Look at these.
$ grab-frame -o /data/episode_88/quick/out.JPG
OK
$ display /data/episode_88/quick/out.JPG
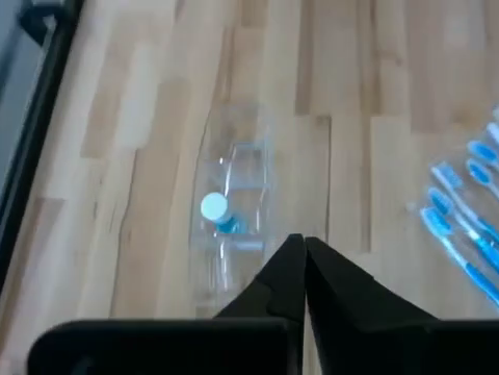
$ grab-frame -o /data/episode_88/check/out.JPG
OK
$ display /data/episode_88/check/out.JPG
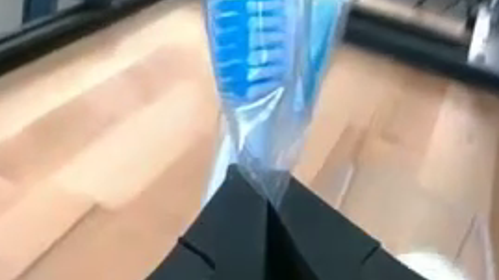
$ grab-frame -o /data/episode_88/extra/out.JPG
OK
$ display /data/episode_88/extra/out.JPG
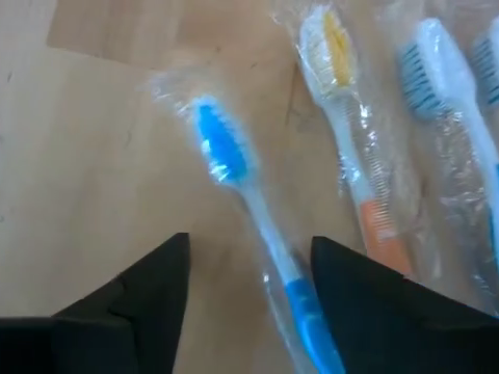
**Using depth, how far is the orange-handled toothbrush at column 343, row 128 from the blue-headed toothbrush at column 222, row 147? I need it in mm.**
about 39 millimeters

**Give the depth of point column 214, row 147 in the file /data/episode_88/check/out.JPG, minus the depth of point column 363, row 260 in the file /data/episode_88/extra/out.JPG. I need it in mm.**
288 millimeters

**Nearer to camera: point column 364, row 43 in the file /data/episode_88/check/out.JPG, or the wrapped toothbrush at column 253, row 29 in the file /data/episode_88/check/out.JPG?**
the wrapped toothbrush at column 253, row 29 in the file /data/episode_88/check/out.JPG

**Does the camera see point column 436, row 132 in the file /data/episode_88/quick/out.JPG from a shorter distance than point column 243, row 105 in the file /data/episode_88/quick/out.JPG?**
yes

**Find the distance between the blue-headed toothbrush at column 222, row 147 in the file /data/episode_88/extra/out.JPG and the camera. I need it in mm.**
about 106 millimeters

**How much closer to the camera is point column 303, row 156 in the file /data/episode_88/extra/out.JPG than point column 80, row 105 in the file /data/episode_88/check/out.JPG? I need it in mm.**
268 millimeters

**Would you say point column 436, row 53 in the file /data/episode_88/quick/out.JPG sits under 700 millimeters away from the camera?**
yes

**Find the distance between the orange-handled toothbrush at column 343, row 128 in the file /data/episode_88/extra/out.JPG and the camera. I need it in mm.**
about 111 millimeters

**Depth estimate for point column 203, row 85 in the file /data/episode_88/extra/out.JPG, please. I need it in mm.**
about 115 millimeters

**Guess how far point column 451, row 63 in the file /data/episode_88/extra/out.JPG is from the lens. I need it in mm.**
about 119 millimeters

